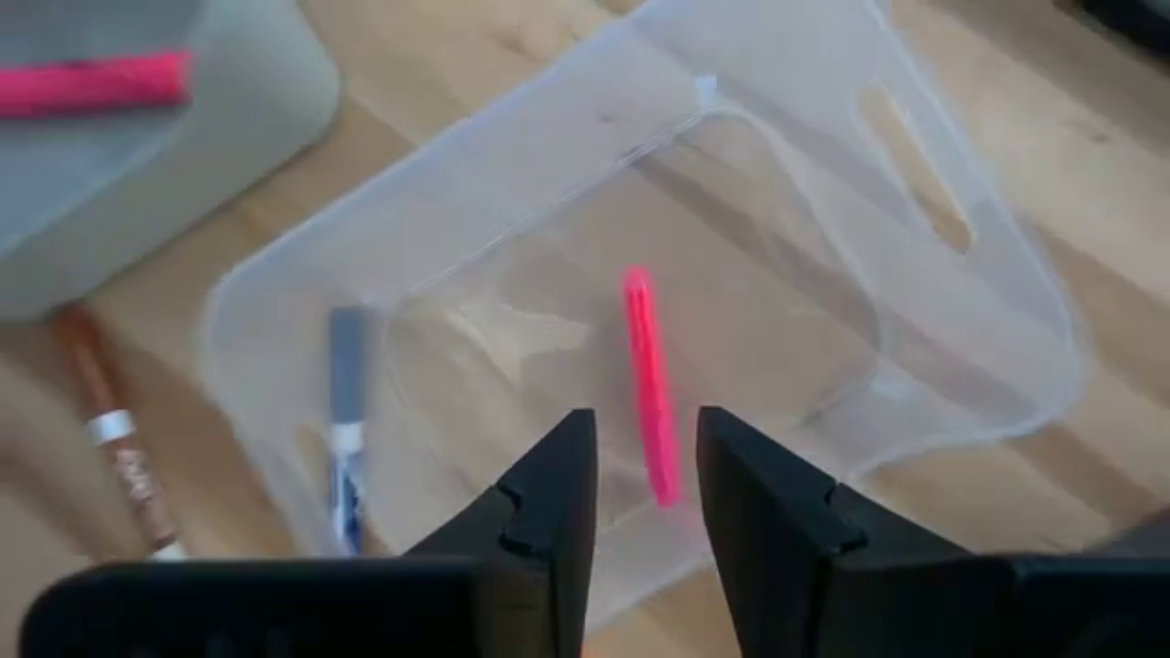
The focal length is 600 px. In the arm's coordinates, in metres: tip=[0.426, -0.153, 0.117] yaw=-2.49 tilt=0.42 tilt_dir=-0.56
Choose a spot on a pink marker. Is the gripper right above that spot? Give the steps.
Pink marker: at (648, 384)
Where the gripper would land: (670, 389)
Offset right in the picture ≈ -0.009 m
Offset up in the picture ≈ 0.002 m
Picture right, in the arm's axes = (cos(yaw), sin(yaw)) = (cos(-2.49), sin(-2.49)) = (-0.795, -0.606)
Picture up, in the arm's axes = (-sin(yaw), cos(yaw)) = (0.606, -0.795)
Move = offset right × picture right + offset up × picture up = -0.009 × (-0.795, -0.606) + 0.002 × (0.606, -0.795) = (0.008, 0.004) m
Goal = tip + move = (0.426, -0.153) + (0.008, 0.004) = (0.434, -0.149) m
Distance to move = √(0.008² + 0.004²) = 0.009 m
Lined up (within 0.02 m)? 0.009 < 0.02, so yes
